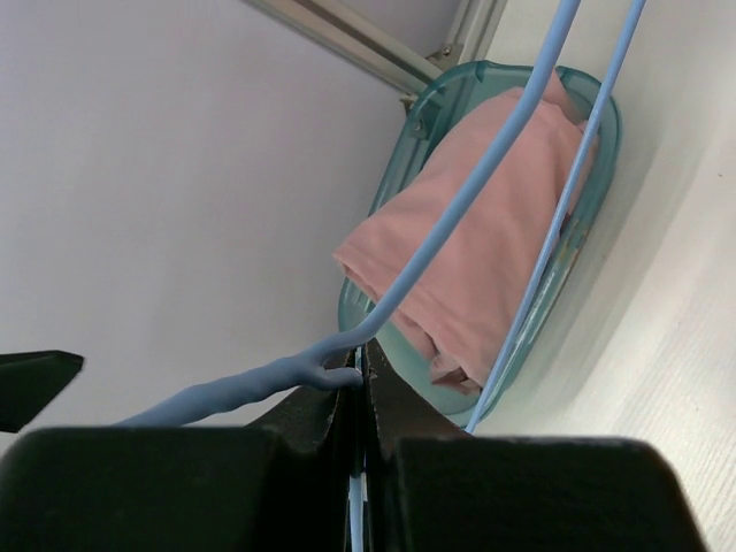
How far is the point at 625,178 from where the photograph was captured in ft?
1.409

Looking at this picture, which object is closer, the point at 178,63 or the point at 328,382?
the point at 328,382

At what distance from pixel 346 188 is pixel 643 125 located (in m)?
0.349

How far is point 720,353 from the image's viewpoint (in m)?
0.360

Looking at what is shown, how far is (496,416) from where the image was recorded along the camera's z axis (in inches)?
19.56

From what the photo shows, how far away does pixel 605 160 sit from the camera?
367mm

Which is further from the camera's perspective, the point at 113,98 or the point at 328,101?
the point at 328,101

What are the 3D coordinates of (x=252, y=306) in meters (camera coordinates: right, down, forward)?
(-0.157, 0.036, 0.613)

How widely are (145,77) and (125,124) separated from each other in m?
0.049

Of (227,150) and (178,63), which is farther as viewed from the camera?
(227,150)

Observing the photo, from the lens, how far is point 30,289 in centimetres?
44.5

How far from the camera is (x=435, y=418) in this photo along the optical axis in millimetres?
82

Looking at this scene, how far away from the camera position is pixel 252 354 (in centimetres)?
64.9

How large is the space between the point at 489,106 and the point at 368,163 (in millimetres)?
230

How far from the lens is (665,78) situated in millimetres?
415

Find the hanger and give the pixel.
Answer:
[265,374]

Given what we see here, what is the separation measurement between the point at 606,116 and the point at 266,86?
34.1 cm

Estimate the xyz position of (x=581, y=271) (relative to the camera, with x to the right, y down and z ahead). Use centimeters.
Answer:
(21.4, -0.8, 44.9)
